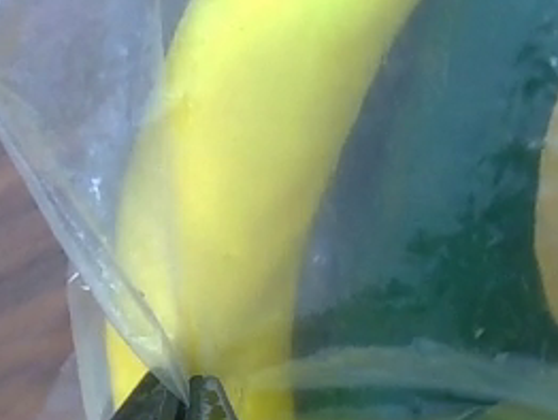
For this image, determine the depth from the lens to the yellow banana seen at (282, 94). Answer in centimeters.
15.3 cm

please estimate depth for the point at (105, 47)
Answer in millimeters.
160 mm

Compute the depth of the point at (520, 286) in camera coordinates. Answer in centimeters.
17.2 cm

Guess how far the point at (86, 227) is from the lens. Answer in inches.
6.7 in

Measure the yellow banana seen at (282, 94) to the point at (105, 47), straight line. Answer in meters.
0.036 m

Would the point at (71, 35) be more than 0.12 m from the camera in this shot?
yes

